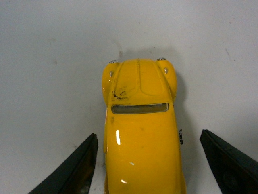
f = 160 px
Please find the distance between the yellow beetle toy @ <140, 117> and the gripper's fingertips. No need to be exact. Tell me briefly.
My estimate: 0.02 m.
